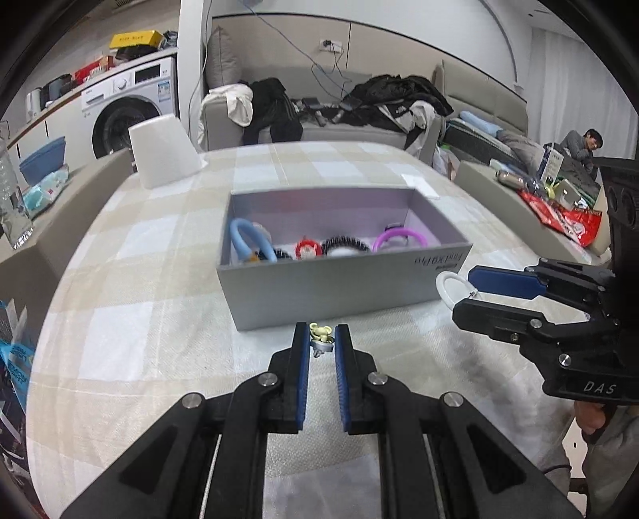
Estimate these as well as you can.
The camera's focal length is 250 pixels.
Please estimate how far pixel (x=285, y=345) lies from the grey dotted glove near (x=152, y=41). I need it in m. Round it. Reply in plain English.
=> I can't answer that: there isn't a grey dotted glove in the photo.
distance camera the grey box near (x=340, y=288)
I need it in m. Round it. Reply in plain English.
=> The grey box near (x=340, y=288) lies at roughly 0.16 m from the camera.
